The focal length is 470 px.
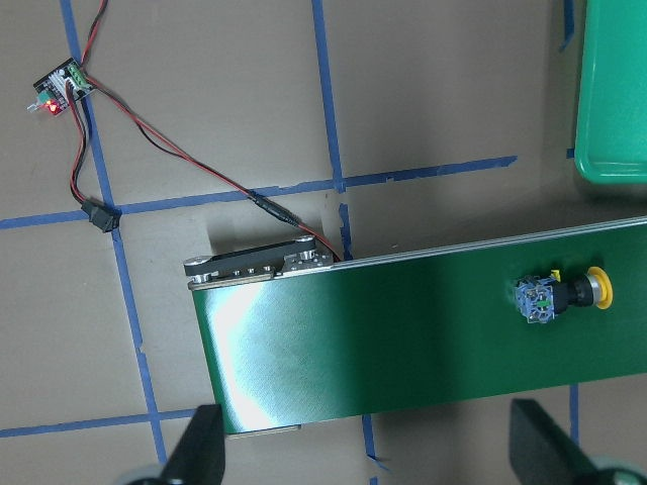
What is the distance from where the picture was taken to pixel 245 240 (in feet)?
1.633

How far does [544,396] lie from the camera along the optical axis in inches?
21.22

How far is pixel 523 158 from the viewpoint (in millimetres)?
487

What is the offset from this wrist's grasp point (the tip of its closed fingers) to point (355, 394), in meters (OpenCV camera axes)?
(0.015, 0.087, 0.290)

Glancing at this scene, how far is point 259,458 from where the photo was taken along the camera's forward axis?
549 millimetres

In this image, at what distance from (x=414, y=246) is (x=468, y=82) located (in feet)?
0.572

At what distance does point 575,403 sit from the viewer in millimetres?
541

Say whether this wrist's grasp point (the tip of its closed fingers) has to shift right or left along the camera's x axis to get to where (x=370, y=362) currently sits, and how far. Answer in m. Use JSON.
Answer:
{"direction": "right", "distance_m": 0.029}

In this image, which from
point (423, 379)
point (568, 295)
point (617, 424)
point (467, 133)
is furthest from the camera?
point (617, 424)

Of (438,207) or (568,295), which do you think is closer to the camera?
(568,295)

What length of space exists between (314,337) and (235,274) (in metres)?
0.096

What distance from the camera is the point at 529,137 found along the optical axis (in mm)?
483

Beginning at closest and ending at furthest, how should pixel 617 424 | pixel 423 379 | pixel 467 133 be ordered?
pixel 423 379
pixel 467 133
pixel 617 424

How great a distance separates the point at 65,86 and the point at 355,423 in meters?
0.470

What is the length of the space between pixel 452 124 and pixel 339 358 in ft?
0.854

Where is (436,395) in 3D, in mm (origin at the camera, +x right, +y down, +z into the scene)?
(106, 146, 451)

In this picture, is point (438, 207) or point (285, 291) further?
point (438, 207)

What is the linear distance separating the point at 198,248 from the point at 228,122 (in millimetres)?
135

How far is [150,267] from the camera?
502 mm

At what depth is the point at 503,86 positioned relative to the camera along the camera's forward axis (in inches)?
18.60

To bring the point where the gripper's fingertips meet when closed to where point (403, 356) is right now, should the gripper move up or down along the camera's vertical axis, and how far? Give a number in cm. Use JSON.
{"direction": "down", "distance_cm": 4.8}

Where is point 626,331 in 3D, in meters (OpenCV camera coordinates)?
(0.285, 0.083, 0.444)

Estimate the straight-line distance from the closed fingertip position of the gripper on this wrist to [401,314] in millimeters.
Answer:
282

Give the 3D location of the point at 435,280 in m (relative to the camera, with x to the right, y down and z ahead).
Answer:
(0.100, 0.033, 0.430)

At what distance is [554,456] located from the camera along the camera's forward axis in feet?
0.378

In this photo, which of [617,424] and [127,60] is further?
[617,424]

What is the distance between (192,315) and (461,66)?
1.257 ft
